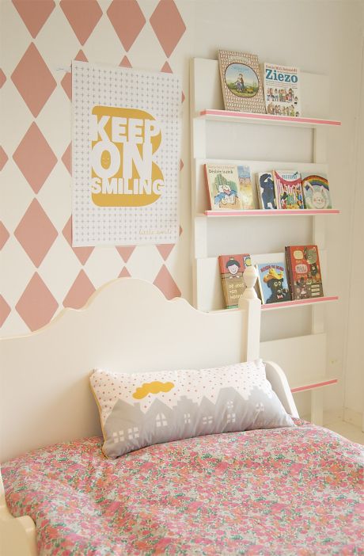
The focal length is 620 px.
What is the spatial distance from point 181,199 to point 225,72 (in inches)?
23.1

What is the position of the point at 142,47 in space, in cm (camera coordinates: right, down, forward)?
(-16, -95, 254)

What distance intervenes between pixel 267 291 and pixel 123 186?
848 millimetres

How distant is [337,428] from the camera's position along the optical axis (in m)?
3.25

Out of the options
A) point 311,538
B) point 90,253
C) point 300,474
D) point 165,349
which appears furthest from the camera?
point 90,253

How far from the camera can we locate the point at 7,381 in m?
1.80

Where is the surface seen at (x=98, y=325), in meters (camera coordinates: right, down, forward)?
(-0.26, 0.15, 1.95)

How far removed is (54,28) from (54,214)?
27.3 inches

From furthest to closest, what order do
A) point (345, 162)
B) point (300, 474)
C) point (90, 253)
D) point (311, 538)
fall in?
1. point (345, 162)
2. point (90, 253)
3. point (300, 474)
4. point (311, 538)

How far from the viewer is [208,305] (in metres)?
2.76

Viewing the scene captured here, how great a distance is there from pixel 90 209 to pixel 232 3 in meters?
1.14

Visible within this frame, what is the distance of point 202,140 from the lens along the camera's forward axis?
270 centimetres

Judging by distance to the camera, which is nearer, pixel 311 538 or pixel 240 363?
pixel 311 538

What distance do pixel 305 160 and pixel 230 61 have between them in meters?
0.64

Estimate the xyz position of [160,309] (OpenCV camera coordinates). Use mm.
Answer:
(-73, 105, 2066)

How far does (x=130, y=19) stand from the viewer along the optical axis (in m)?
2.49

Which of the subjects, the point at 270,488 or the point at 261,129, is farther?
the point at 261,129

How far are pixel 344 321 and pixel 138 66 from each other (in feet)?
5.65

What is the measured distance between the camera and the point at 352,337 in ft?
10.9

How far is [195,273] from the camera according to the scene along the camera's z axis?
2729 millimetres

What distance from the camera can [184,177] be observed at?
2.71 m

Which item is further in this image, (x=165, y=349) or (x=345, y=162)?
(x=345, y=162)

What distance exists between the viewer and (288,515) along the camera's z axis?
4.91 ft
